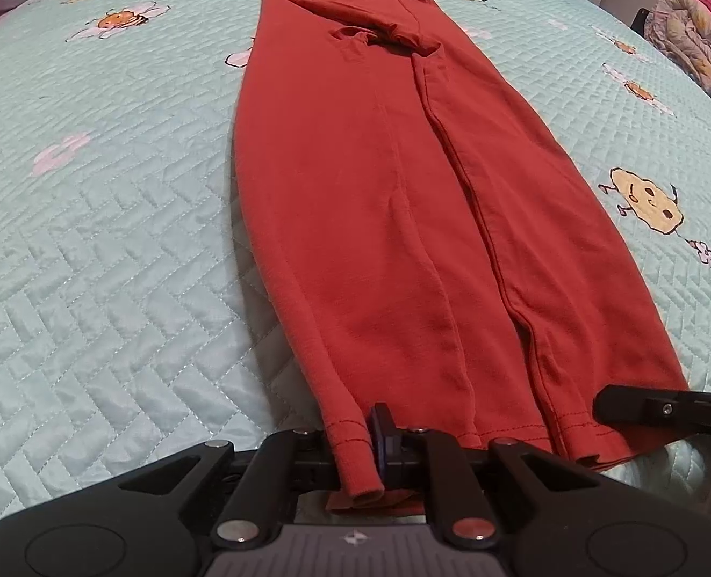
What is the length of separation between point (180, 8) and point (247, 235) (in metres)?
0.46

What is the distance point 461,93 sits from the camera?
0.29m

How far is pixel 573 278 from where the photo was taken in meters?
0.20

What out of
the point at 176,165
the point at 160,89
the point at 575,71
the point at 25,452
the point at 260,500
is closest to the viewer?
the point at 260,500

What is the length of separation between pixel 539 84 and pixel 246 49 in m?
0.31

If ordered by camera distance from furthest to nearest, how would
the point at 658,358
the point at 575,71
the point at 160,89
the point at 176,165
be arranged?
the point at 575,71 → the point at 160,89 → the point at 176,165 → the point at 658,358

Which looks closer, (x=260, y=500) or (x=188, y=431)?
(x=260, y=500)

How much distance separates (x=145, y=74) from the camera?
11.52 inches

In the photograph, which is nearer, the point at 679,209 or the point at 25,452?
the point at 25,452

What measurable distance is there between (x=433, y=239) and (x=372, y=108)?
12.2 cm

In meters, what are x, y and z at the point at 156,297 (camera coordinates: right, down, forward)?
(-0.095, 0.003, 0.174)

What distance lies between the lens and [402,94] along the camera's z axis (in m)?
0.29

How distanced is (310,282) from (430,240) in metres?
0.07

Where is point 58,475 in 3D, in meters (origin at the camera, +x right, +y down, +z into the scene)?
(-0.125, 0.075, 0.119)

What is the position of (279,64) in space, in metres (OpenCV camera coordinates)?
(-0.064, -0.192, 0.300)

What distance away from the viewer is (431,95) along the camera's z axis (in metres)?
0.28

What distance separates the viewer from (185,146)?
236 mm

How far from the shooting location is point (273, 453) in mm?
92

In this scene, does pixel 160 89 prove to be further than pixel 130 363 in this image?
Yes

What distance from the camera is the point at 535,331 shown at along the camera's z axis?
17.6 centimetres

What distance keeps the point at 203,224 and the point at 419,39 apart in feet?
0.94

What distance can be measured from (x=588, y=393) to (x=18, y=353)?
282 millimetres

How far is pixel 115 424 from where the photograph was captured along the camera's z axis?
138 millimetres
